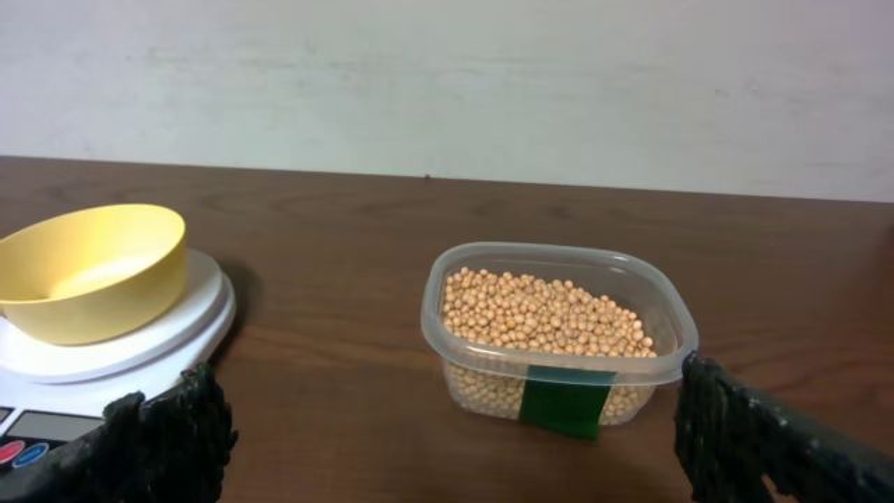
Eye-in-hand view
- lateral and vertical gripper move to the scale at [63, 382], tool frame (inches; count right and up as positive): [-9, -5]
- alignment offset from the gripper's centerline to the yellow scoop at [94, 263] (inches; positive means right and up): [-10, -3]
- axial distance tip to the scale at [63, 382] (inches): 6
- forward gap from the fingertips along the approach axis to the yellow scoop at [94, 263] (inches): 9
